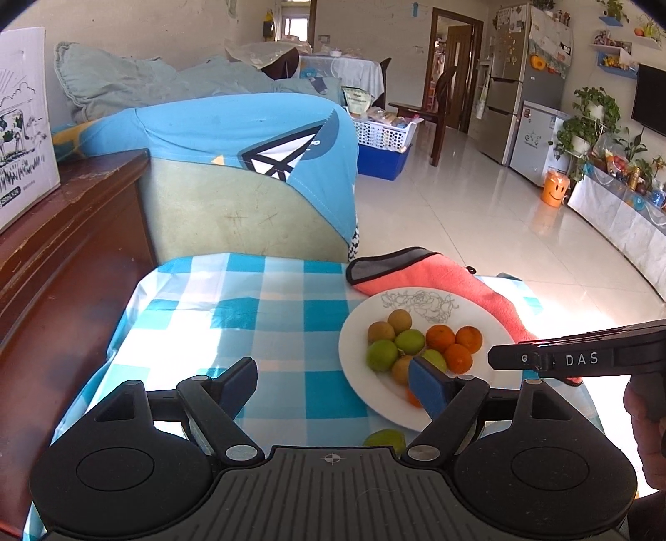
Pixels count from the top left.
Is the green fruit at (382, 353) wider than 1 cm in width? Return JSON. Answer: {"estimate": true}
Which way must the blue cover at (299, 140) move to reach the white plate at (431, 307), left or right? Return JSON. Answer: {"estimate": "right"}
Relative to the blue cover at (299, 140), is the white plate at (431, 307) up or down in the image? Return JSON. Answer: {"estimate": "down"}
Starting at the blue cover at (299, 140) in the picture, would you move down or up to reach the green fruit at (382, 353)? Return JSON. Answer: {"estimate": "down"}
